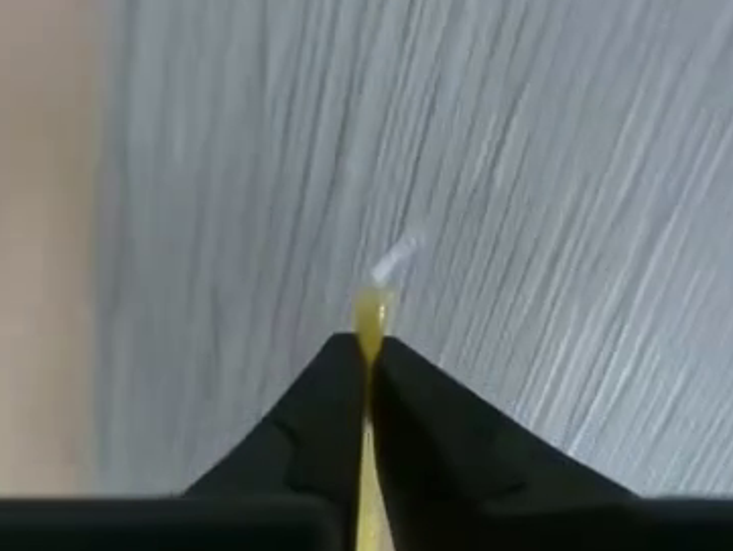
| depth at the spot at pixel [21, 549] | 3.5 cm. |
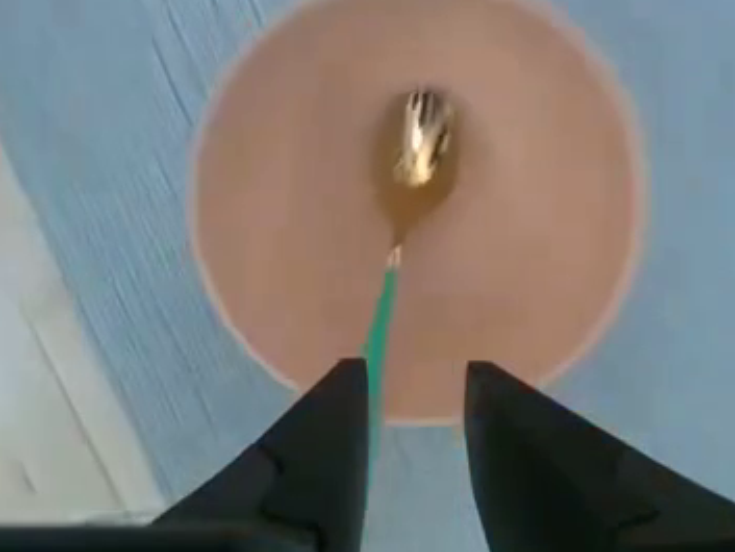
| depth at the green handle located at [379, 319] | 31.2 cm. |
